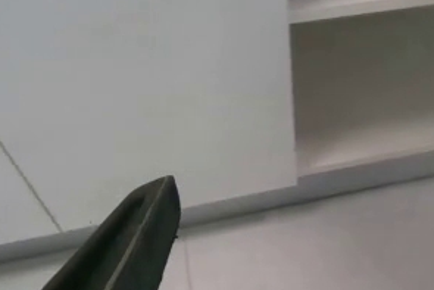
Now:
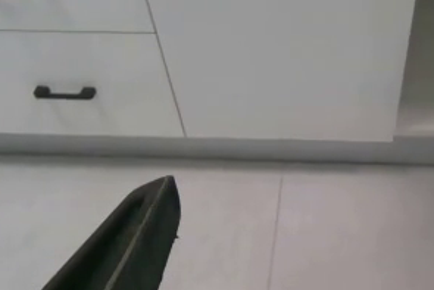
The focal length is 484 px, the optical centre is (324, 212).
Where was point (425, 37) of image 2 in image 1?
[304, 62]
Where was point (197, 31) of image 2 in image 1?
[42, 118]
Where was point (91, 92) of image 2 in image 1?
out of view
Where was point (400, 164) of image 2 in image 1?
[308, 201]
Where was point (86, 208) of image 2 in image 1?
out of view
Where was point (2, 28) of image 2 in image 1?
out of view
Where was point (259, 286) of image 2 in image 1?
out of view
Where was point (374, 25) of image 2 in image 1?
[248, 75]
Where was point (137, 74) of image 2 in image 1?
out of view
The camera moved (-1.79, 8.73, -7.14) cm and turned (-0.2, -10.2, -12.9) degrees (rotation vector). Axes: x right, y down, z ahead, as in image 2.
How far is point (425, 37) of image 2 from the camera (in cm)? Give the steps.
In image 1: (304, 62)
Lens distortion: small
With the camera's turn undone = (304, 62) rotated by (0.2, 10.2, 12.9) degrees = (425, 67)
Disparity in y = 67 - 37 = 30 px
Pixels from centre = 67 - 212 = -145 px
Depth = (focal length * move down - pixels from centre * move ahead) / disparity = (484 * 8.73 - (-145) * (-7.14)) / 30 = (4225.32 - 1035.3) / 30 = 3190.02 / 30 = 106.3 cm
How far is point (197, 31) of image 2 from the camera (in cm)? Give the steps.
In image 1: (42, 118)
Lens distortion: small
With the camera's turn undone = (42, 118) rotated by (0.2, 10.2, 12.9) degrees = (172, 77)
Disparity in y = 77 - 31 = 46 px
Pixels from centre = 77 - 212 = -135 px
Depth = (focal length * move down - pixels from centre * move ahead) / disparity = (484 * 8.73 - (-135) * (-7.14)) / 46 = (4225.32 - 963.9) / 46 = 3261.42 / 46 = 70.9 cm
